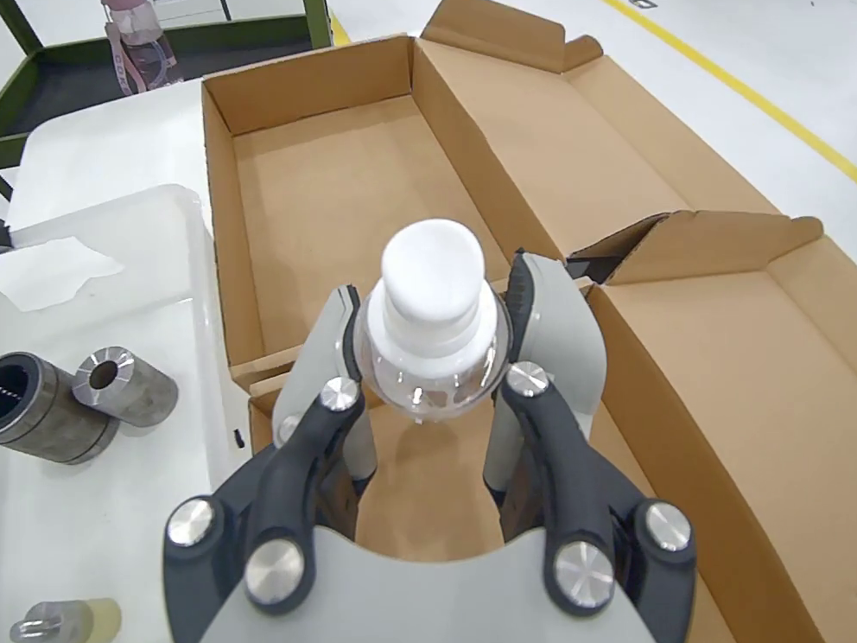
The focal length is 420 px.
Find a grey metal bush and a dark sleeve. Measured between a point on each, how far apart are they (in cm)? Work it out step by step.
Grey metal bush: at (124, 385), depth ≈ 24.0 cm
Dark sleeve: at (39, 410), depth ≈ 21.7 cm
Gap across the image ≈ 3.7 cm
Depth gap = 24.0 - 21.7 = 2.3 cm
Total distance = √(gap across the image² + depth gap²) = √(3.7² + 2.3²) = 4.4 cm
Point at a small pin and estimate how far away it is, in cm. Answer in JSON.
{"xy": [64, 627], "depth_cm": 18.2}
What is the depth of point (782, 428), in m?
0.227
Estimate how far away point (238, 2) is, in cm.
166.9
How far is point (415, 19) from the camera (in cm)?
186.9
